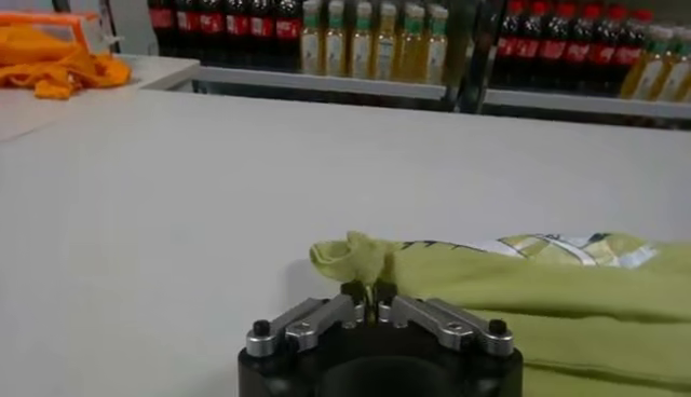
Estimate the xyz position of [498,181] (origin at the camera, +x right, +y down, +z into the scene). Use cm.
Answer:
(17.1, -2.5, 39.9)

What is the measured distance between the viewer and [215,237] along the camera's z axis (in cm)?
28.1

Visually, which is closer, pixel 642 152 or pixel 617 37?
pixel 642 152

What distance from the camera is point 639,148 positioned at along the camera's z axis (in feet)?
1.666

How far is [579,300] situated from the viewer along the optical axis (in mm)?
234

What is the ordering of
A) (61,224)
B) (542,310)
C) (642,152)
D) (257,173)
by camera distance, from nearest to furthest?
(542,310) < (61,224) < (257,173) < (642,152)

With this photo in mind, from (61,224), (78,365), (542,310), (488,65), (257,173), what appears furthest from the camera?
(488,65)

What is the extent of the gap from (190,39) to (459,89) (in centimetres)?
77.8

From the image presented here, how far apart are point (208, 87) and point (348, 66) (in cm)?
56.5

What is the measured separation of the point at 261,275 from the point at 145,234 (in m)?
0.105

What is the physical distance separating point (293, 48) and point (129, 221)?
874 millimetres

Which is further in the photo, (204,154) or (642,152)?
(642,152)

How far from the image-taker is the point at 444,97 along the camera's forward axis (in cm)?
106.1

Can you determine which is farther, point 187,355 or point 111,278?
point 111,278

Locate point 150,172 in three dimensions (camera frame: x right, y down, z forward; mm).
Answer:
(-197, -32, 359)

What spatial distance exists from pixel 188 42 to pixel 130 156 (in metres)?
0.802

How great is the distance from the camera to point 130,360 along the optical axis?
18.9 centimetres

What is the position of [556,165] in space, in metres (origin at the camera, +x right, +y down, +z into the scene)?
(0.265, -0.048, 0.444)

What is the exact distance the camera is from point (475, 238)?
1.002 feet

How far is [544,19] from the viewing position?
0.985 m

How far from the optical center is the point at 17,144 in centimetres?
38.8

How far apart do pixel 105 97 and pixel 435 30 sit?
84.1 cm

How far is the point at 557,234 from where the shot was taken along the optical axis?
32.1 cm
